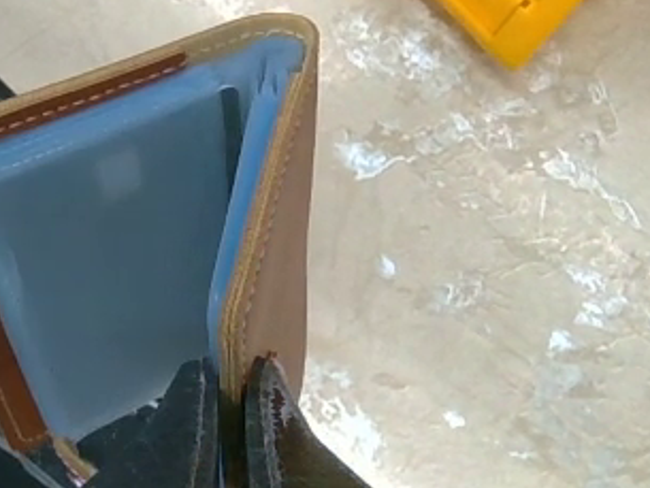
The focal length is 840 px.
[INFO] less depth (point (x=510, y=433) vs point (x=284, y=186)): Point (x=284, y=186).
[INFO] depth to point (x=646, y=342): 34.6 centimetres.
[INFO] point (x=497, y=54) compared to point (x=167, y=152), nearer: Point (x=167, y=152).
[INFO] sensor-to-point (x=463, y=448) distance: 35.7 centimetres.
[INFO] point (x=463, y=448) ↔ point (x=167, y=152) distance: 24.4 centimetres.
